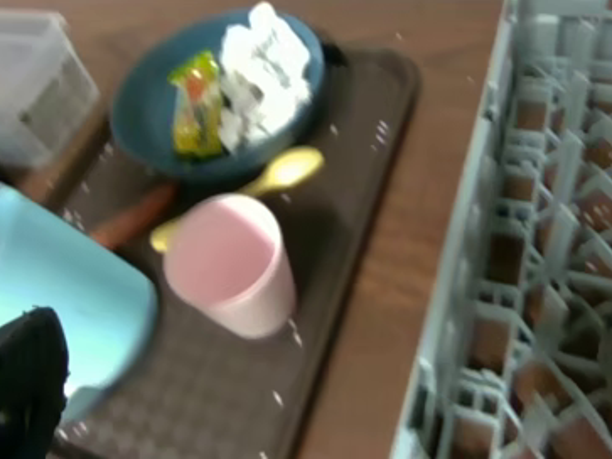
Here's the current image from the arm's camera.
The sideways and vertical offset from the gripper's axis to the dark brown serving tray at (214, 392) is 3.0 inches left and 9.2 inches down.
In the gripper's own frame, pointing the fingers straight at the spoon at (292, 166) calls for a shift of 1.1 inches left and 5.3 inches down.
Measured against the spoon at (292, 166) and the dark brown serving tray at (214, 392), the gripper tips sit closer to the dark brown serving tray.
